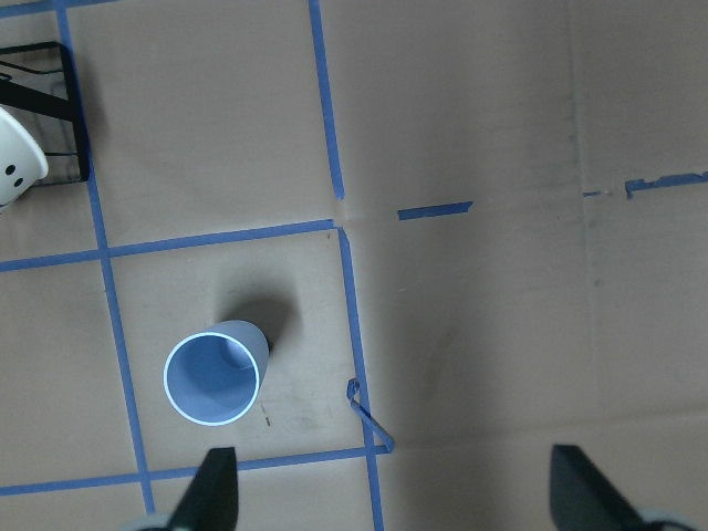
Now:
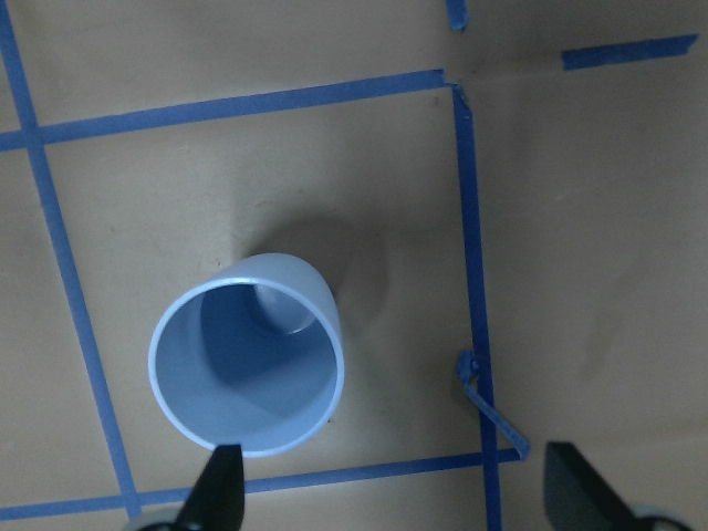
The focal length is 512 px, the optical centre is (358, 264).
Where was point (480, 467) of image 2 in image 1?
[364, 457]
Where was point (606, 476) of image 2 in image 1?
[446, 465]
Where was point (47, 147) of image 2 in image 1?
[111, 259]
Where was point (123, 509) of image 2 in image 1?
[138, 483]
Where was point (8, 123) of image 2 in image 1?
[91, 245]
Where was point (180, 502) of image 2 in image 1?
[175, 479]
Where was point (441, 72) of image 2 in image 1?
[332, 220]
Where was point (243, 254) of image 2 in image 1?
[219, 320]
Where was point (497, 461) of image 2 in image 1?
[374, 454]
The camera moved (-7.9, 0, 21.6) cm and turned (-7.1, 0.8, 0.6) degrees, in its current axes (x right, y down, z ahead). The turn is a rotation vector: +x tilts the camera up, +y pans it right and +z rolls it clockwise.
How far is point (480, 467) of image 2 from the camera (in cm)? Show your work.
Same point in image 1: (364, 457)
Lens distortion: small
With the camera's turn undone = (364, 457) rotated by (7.1, -0.8, -0.6) degrees = (358, 387)
Shift in x = 358 - 480 = -122 px
Pixels from centre = 358 - 358 = 0 px
Depth = (focal length × move right - pixels from centre × move ahead) / shift = (512 × (-7.9) - 0 × 21.6) / (-122) = (-4044.8 - 0) / (-122) = -4044.8 / (-122) = 33.2 cm
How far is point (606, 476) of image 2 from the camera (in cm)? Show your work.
Same point in image 1: (446, 465)
Lens distortion: small
With the camera's turn undone = (446, 465) rotated by (7.1, -0.8, -0.6) degrees = (437, 394)
Shift in x = 437 - 606 = -169 px
Pixels from centre = 437 - 358 = 79 px
Depth = (focal length × move right - pixels from centre × move ahead) / shift = (512 × (-7.9) - 79 × 21.6) / (-169) = (-4044.8 - 1706.4) / (-169) = -5751.2 / (-169) = 34.0 cm
